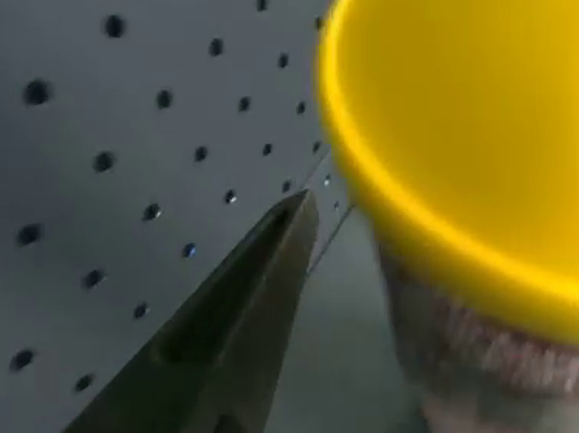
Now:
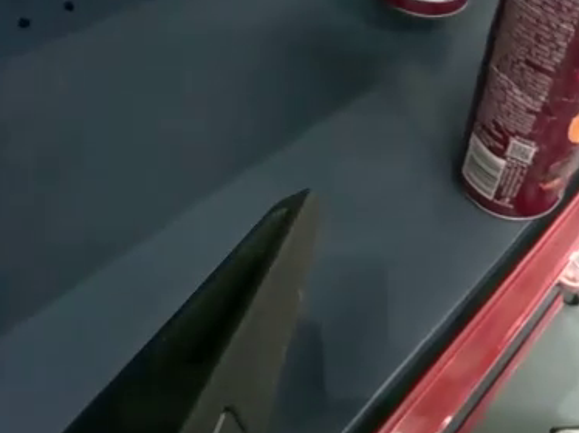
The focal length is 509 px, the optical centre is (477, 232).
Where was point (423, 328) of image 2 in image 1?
out of view
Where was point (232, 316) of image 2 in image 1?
on the gripper
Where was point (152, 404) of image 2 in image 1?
on the gripper
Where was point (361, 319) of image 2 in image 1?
out of view
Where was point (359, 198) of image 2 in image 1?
out of view
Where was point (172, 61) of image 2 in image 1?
out of view
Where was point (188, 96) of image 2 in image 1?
out of view
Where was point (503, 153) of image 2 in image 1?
out of view
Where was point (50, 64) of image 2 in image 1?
out of view
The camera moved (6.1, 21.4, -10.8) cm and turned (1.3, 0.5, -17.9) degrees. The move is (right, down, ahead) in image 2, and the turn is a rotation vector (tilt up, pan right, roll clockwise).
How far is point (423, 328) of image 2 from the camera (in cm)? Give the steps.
Match in image 1: out of view, so can't triangulate
Estimated depth ≈ 23.7 cm
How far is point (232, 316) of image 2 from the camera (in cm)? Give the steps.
Match in image 1: it moves with the camera, so can't triangulate
Estimated depth ≈ 8.6 cm
